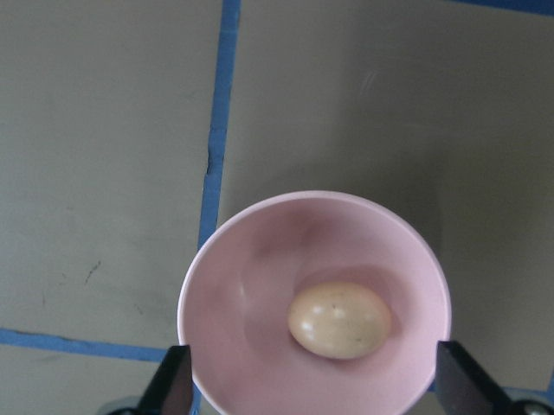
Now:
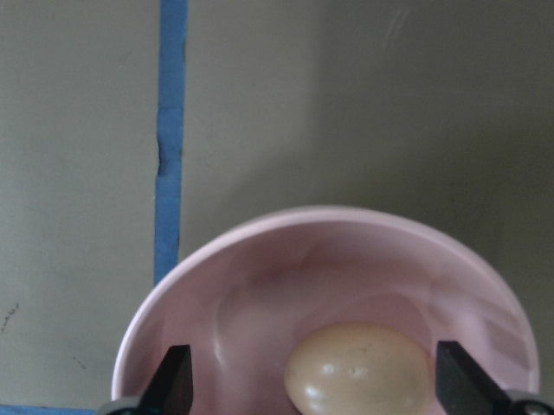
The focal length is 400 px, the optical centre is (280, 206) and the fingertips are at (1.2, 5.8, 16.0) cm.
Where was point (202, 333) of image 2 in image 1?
[233, 282]
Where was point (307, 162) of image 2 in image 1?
[308, 169]
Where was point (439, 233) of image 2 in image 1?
[393, 214]
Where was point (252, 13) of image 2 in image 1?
[275, 70]
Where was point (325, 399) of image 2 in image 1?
[315, 330]
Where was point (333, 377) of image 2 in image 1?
[321, 315]
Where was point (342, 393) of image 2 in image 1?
[327, 327]
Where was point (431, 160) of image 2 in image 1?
[392, 171]
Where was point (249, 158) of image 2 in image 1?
[269, 165]
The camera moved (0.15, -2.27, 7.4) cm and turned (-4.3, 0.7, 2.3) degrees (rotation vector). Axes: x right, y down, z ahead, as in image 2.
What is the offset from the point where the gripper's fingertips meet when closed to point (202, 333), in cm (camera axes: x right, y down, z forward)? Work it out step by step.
Match in image 1: (233, 282)
Lens distortion: small
Corrected for the turn = (233, 282) rotated by (4.3, -0.7, -2.3) degrees = (231, 253)
Shift in y = 253 − 333 = -80 px
Pixels from centre = 253 − 206 = 47 px
Depth = (focal length × move down − pixels from centre × move ahead) / shift = (400 × (-2.27) − 47 × 7.4) / (-80) = (-908 − 347.8) / (-80) = -1255.8 / (-80) = 15.7 cm
Right of the camera = (x − centre x) × depth / focal length = (202 − 280) × 15.7 / 400 = -3.1 cm
Down from the camera = (y − centre y) × depth / focal length = (333 − 206) × 15.7 / 400 = 5.0 cm
Offset = (right, down, depth) − fingertips = (-3.1, 5.0, 15.7) − (1.2, 5.8, 16.0) = (-4.3, -0.8, -0.3) cm
If I closed now, would that point be between the fingertips? maybe
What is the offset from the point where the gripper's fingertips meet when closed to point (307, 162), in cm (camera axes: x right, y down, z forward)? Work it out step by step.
Match in image 1: (308, 169)
Lens distortion: small
Corrected for the turn = (308, 169) rotated by (4.3, -0.7, -2.3) degrees = (301, 137)
Shift in y = 137 − 162 = -25 px
Pixels from centre = 137 − 206 = -69 px
Depth = (focal length × move down − pixels from centre × move ahead) / shift = (400 × (-2.27) − (-69) × 7.4) / (-25) = (-908 − (-510.6)) / (-25) = -397.4 / (-25) = 15.9 cm
Right of the camera = (x − centre x) × depth / focal length = (307 − 280) × 15.9 / 400 = 1.1 cm
Down from the camera = (y − centre y) × depth / focal length = (162 − 206) × 15.9 / 400 = -1.7 cm
Offset = (right, down, depth) − fingertips = (1.1, -1.7, 15.9) − (1.2, 5.8, 16.0) = (-0.1, -7.5, -0.1) cm
If I closed now, would that point be between the fingertips? no
